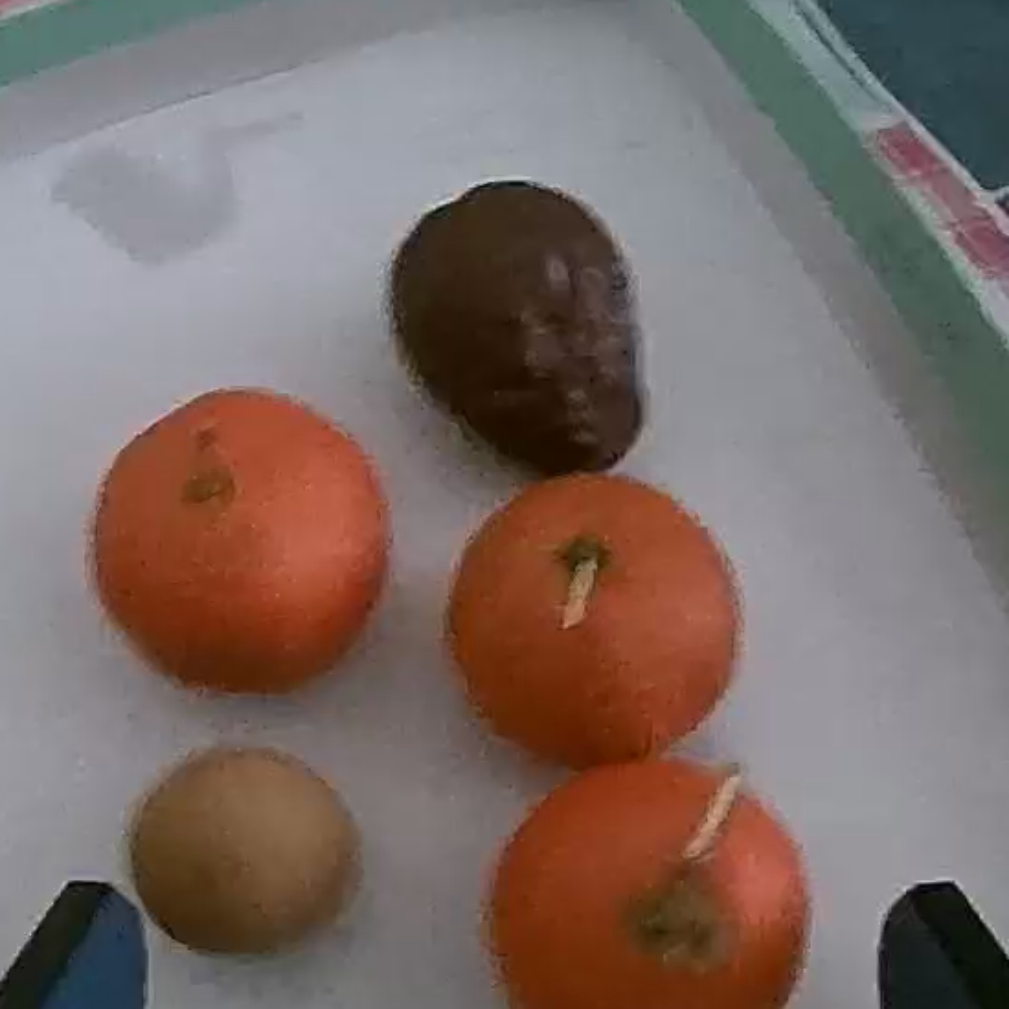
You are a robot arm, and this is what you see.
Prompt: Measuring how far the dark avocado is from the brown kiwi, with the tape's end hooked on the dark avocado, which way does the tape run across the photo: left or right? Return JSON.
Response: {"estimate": "left"}

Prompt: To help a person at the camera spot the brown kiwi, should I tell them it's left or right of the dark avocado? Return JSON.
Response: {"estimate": "left"}

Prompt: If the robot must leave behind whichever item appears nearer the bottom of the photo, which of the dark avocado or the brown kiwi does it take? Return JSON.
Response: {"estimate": "the dark avocado"}

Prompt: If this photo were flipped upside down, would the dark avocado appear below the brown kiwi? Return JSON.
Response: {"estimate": "yes"}

